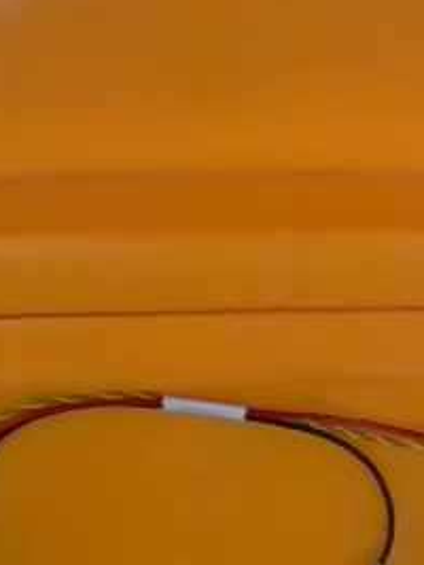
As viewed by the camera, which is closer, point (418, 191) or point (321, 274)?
point (321, 274)

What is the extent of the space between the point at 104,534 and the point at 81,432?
0.033 m

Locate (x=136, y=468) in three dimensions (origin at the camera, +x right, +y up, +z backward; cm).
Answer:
(-2.2, -5.4, -23.9)

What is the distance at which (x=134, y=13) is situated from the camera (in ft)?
0.702

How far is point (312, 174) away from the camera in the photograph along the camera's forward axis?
220 mm

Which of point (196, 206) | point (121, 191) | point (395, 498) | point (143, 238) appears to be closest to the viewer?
point (143, 238)

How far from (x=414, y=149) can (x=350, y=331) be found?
7.5 cm

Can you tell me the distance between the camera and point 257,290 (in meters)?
0.162

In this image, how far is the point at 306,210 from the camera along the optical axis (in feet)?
0.606

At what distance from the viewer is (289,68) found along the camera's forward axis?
21.6cm

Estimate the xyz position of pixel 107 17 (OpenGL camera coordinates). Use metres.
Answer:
(-0.025, 0.062, -0.214)

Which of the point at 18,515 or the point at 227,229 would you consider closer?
the point at 227,229

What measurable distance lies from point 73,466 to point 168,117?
100 mm

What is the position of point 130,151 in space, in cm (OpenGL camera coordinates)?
(-2.0, 3.2, -22.0)

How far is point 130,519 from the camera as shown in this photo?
242mm

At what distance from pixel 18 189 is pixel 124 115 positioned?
1.27 inches

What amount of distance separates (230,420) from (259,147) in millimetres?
74

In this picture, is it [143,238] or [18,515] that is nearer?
[143,238]

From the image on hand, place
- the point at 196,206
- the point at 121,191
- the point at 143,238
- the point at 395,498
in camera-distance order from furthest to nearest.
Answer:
the point at 395,498 → the point at 121,191 → the point at 196,206 → the point at 143,238

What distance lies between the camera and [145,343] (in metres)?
0.164

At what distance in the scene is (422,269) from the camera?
6.36 inches

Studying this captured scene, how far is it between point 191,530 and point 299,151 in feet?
0.368

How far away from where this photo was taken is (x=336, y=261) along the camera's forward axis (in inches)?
6.35
